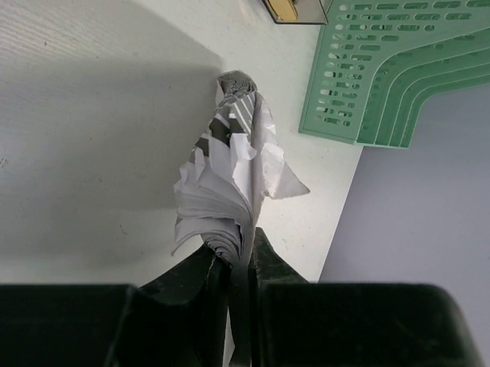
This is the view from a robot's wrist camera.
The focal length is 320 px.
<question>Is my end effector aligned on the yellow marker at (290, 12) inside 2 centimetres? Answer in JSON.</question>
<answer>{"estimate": false}</answer>
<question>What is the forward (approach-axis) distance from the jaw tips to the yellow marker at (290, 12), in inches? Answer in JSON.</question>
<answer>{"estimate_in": 10.1}</answer>
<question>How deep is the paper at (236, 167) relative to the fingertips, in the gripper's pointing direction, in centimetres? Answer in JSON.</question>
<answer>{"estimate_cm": 0.6}</answer>
